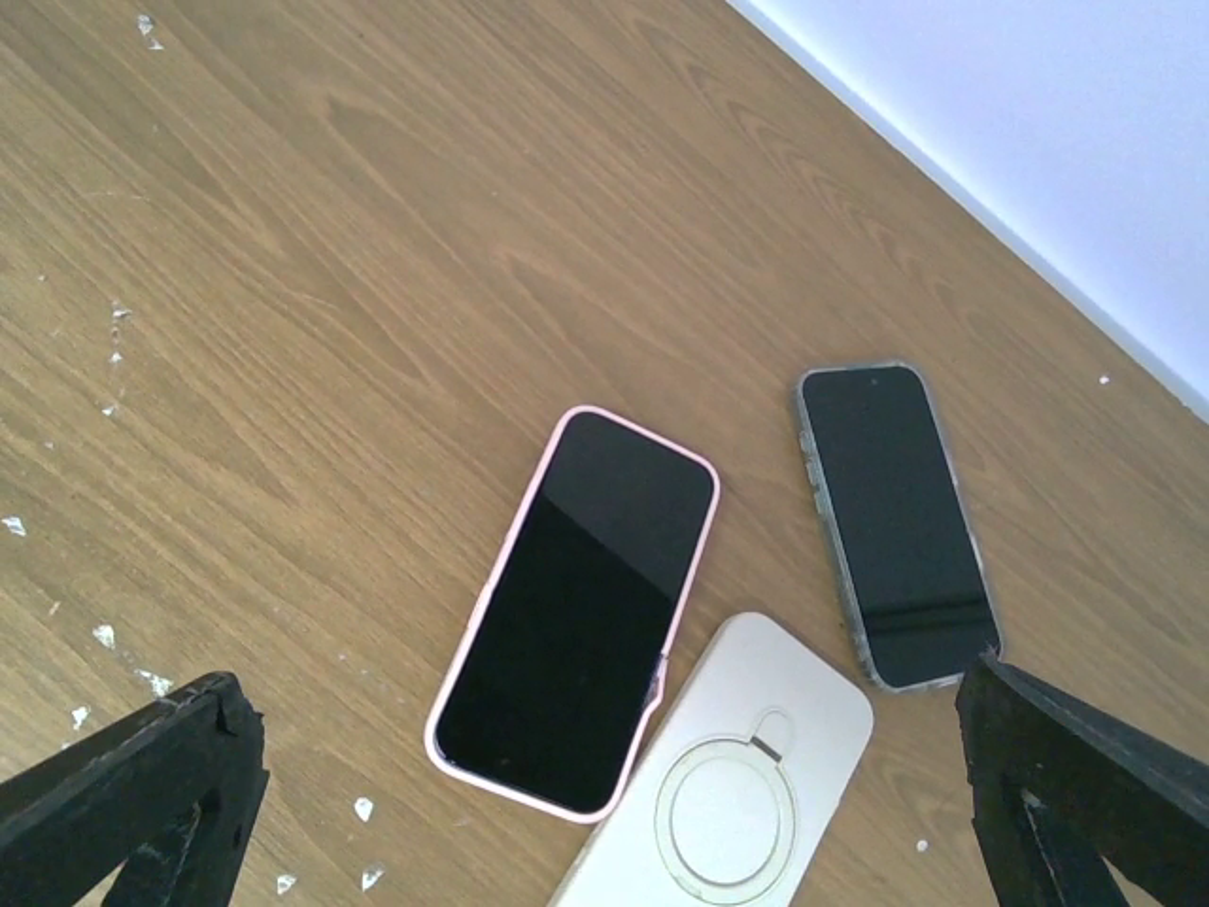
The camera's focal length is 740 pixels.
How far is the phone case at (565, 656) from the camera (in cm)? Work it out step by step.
Actual size ≈ 15.0 cm
Edge pixels: (507, 795), (658, 435)
Size in the image = √((658 - 507)² + (795 - 435)²) = 390 px
Depth = focal length × actual size / size in the image = 740 × 15.0 / 390 = 28.5 cm
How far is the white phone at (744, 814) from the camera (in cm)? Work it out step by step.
Actual size ≈ 7.6 cm
Edge pixels: (646, 753), (811, 856)
Size in the image = √((811 - 646)² + (856 - 753)²) = 195 px
Depth = focal length × actual size / size in the image = 740 × 7.6 / 195 = 28.8 cm
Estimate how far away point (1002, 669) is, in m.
0.086
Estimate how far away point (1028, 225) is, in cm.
44.6
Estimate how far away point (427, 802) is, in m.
0.259
